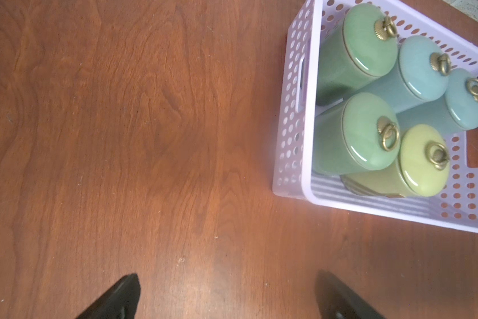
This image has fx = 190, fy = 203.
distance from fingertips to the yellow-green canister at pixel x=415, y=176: 239 mm.
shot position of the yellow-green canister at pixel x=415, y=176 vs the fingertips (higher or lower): Higher.
